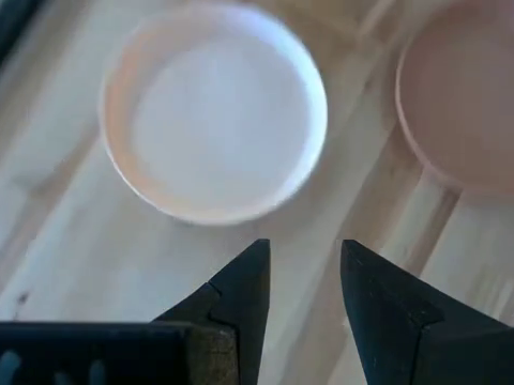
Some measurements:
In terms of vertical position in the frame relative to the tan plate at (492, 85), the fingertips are further down.
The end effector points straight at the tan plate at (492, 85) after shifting 19.6 cm right and 4.3 cm up.
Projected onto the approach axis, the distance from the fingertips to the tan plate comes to 25.4 cm.
